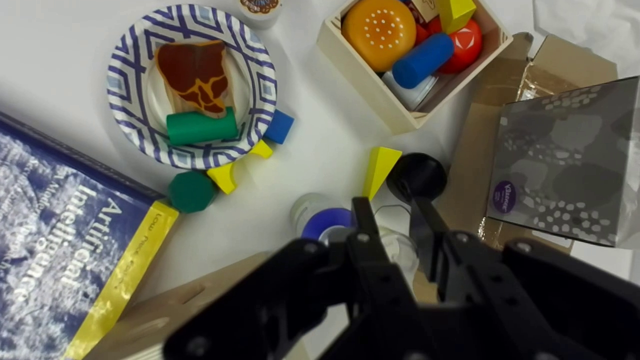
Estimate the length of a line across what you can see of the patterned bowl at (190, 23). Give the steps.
Physical span ≈ 14.9 cm
Opposite edges: (107, 87), (276, 87)
Span in pixels = 276 - 107 = 169 px
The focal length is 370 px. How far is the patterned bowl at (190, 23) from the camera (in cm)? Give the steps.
Depth = focal length · physical span / span in pixels = 370 · 14.9 / 169 = 32.6 cm
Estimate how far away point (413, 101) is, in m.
0.360
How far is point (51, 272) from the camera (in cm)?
31.0
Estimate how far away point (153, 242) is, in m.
0.324
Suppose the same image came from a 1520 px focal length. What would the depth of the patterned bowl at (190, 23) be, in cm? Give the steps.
Depth = focal length · physical span / span in pixels = 1520 · 14.9 / 169 = 134.0 cm
